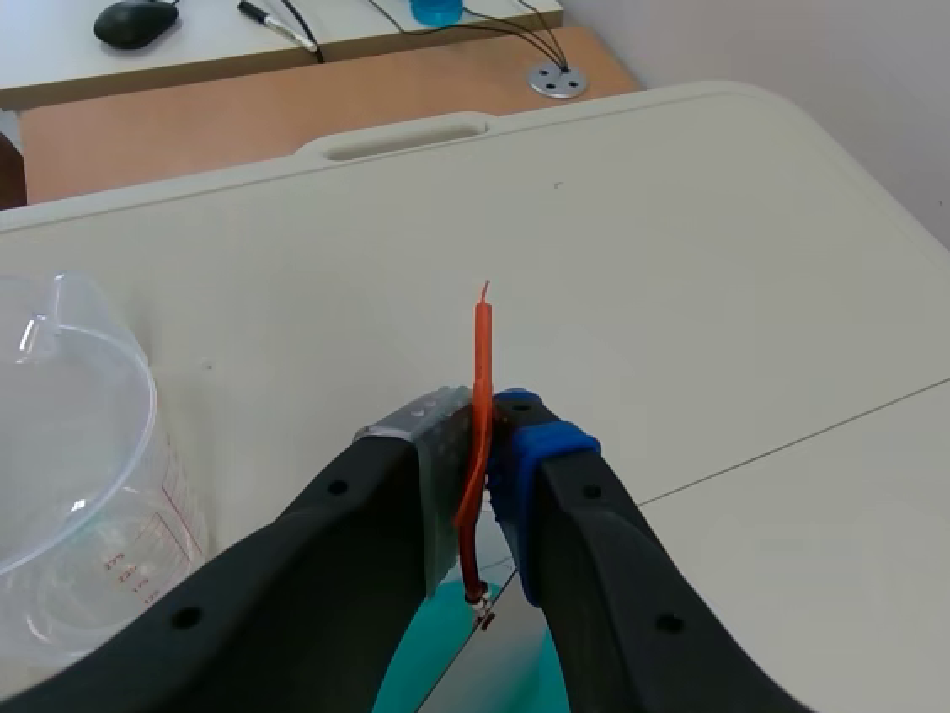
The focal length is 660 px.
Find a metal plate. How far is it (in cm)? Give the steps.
Position in the image: (548, 80)
Edge pixels: (530, 75), (587, 88)
Span in the image = √((587 - 530)² + (88 - 75)²) = 58 px
True span ≈ 7.3 cm
Depth = focal length × true span / span in the image = 660 × 7.3 / 58 = 83.1 cm
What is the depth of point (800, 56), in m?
0.609
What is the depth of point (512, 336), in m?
0.327
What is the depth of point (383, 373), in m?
0.308
